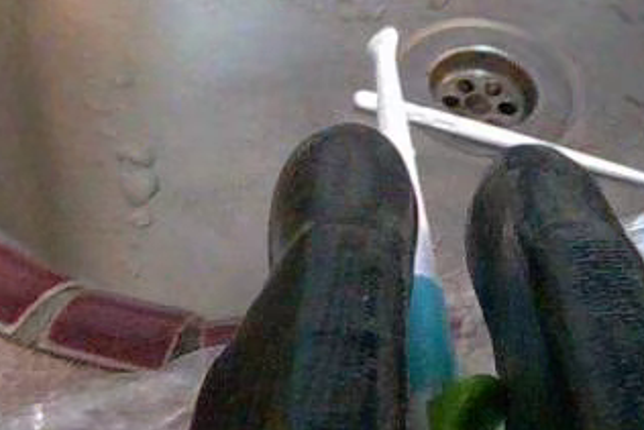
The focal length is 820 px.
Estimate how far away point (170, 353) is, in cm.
11.4
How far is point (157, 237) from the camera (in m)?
0.311
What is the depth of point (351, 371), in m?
0.061
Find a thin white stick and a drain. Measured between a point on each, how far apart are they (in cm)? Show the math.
Thin white stick: at (451, 123), depth ~ 36.5 cm
Drain: at (479, 82), depth ~ 38.3 cm
Difference in the image plane ~ 2.4 cm
Depth difference = 38.3 - 36.5 = 1.8 cm
Straight-line distance = sqrt(difference in the image plane**2 + depth difference**2) = sqrt(2.4**2 + 1.8**2) = 3.0 cm
